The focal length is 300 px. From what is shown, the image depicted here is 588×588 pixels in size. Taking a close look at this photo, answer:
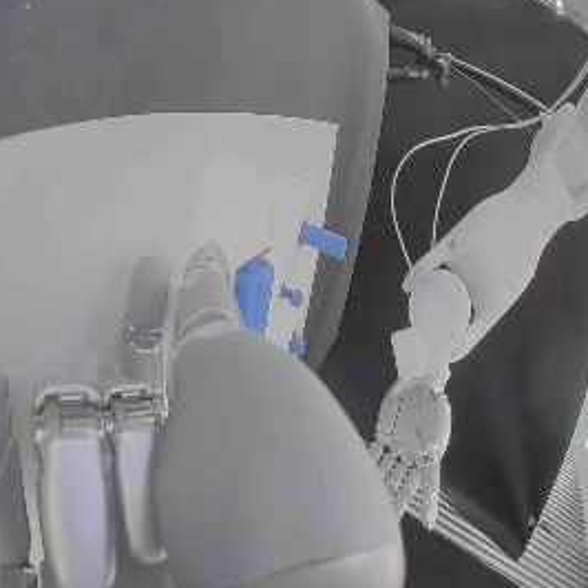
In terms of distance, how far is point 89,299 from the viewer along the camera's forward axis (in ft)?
0.305

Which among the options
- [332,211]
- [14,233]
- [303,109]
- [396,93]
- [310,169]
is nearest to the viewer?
[14,233]

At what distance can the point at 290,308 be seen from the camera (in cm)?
32.7

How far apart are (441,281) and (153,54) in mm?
350

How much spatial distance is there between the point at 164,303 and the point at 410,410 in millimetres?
362

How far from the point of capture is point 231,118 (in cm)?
15.4

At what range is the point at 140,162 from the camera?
104 mm

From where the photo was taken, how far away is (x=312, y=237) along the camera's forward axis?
27.3cm

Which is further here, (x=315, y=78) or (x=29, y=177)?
(x=315, y=78)

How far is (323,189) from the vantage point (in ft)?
1.105

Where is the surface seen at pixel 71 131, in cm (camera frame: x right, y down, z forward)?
(-6.7, -4.6, 7.3)

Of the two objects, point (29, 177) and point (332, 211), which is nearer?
point (29, 177)

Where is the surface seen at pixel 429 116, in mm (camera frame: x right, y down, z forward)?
(391, -384, 765)

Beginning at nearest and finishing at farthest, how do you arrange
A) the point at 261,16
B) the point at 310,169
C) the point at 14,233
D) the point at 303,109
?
the point at 14,233, the point at 261,16, the point at 303,109, the point at 310,169

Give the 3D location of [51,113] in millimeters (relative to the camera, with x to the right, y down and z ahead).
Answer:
(-70, -49, 66)

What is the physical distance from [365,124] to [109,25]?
499 millimetres

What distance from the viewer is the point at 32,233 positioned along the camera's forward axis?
0.218ft

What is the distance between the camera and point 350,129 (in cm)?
40.8

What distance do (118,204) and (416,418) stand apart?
394mm

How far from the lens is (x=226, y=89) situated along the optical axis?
14.6 centimetres

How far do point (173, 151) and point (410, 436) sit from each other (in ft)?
1.273

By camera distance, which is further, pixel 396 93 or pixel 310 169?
pixel 396 93

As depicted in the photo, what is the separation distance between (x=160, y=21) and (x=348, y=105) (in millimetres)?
319
